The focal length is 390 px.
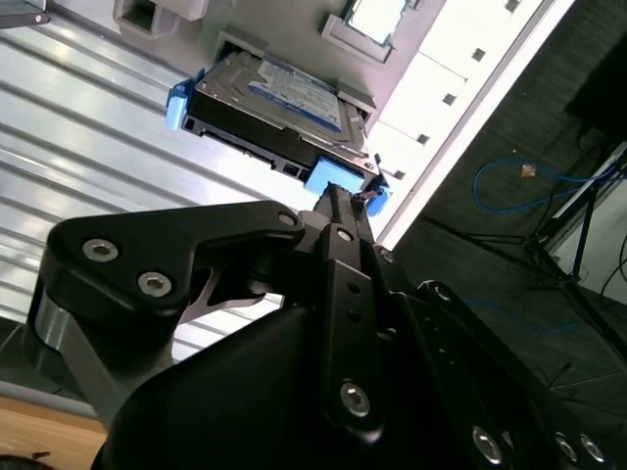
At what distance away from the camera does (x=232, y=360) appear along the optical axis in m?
0.068

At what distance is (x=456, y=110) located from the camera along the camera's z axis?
336mm

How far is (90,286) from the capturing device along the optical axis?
6.7 centimetres

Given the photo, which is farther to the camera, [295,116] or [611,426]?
[611,426]

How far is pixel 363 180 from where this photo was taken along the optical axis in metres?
0.200

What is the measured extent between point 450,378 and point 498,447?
1.4 centimetres

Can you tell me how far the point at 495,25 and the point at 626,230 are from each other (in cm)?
125.2

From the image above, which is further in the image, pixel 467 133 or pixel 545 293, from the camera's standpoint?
pixel 545 293

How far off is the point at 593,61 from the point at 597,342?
1.182 metres

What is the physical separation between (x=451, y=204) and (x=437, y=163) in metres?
1.002

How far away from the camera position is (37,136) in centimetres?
35.1

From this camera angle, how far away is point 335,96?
29.0 cm

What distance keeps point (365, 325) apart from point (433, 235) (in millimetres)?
1343

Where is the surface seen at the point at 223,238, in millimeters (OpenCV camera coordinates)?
(-22, 1, 95)

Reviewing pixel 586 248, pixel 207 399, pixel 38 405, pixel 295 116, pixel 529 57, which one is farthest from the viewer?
pixel 586 248

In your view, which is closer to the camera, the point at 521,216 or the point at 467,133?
the point at 467,133

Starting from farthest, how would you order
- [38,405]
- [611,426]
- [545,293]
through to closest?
[611,426]
[545,293]
[38,405]

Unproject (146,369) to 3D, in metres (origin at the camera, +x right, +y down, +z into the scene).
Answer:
(-0.030, 0.025, 0.070)

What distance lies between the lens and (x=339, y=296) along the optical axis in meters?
0.088

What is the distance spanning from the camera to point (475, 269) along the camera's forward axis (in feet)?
4.703

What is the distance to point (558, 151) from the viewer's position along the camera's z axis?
3.921 ft

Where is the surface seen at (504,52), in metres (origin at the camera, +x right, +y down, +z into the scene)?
(0.155, -0.146, 0.311)

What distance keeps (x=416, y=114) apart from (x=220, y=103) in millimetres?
211
